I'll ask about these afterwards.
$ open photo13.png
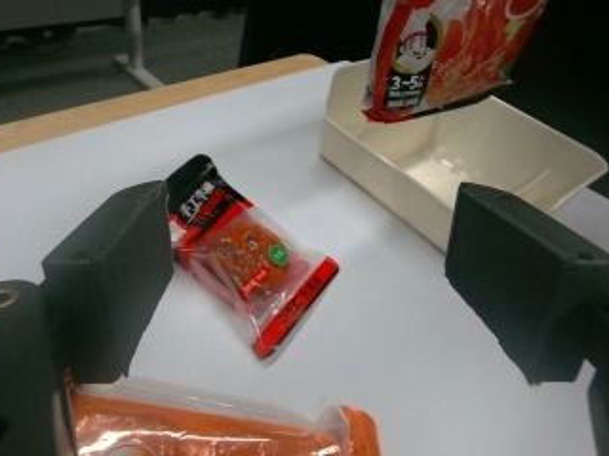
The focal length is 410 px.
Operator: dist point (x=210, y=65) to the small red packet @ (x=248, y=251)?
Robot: ~199.5 cm
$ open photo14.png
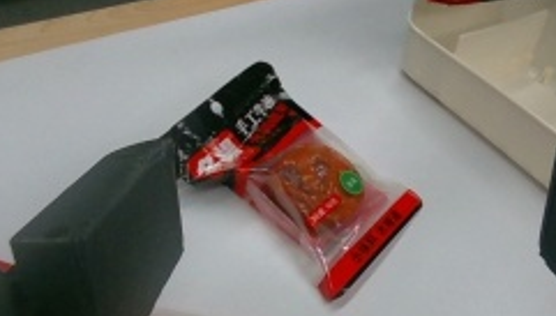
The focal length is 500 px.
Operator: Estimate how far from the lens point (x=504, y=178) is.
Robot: Point (x=504, y=178) sits about 36.1 cm away.
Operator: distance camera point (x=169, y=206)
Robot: 9.7 cm or so.
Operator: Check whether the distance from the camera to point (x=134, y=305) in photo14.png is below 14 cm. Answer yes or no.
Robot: Yes.
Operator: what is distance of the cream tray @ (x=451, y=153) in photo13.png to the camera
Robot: Somewhere near 47.2 cm.
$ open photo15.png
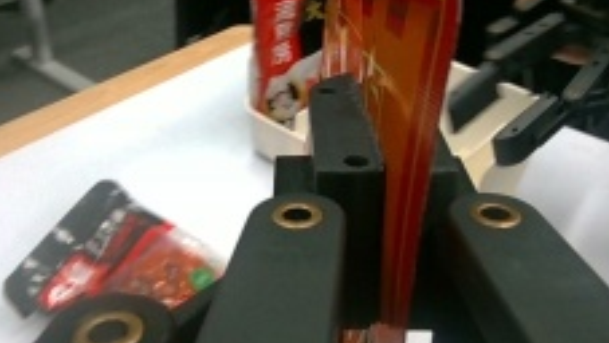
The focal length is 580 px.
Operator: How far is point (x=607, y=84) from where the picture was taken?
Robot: 28.6 cm from the camera.
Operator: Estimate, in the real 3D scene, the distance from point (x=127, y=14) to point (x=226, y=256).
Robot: Somewhere around 219.8 cm.
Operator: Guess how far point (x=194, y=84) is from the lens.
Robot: Roughly 64.2 cm.
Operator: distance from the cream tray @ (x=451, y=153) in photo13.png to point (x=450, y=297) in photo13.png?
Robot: Approximately 19.5 cm.
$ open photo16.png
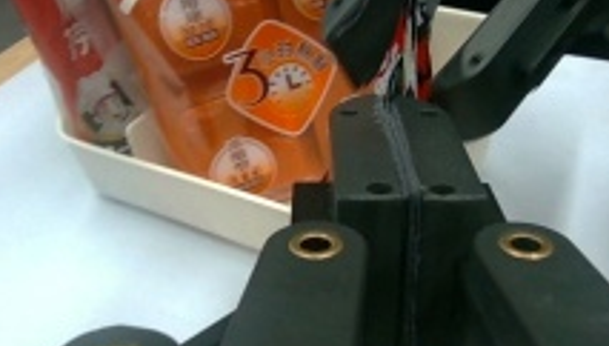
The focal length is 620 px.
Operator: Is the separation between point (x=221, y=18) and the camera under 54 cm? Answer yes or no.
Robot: Yes.
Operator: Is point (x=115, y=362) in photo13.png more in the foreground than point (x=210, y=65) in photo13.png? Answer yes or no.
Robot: Yes.
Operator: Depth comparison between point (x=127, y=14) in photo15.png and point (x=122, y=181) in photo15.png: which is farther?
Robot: My answer is point (x=127, y=14) in photo15.png.
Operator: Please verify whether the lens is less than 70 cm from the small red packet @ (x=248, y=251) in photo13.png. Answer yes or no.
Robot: Yes.
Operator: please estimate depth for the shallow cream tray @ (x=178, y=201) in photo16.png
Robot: Close to 33.1 cm.
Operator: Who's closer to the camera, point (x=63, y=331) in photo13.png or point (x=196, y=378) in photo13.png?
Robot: It looks like point (x=63, y=331) in photo13.png is nearer.
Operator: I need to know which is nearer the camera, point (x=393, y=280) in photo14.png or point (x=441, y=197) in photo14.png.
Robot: Point (x=393, y=280) in photo14.png is the nearer one.
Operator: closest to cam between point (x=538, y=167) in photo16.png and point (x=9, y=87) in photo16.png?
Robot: Should be point (x=538, y=167) in photo16.png.
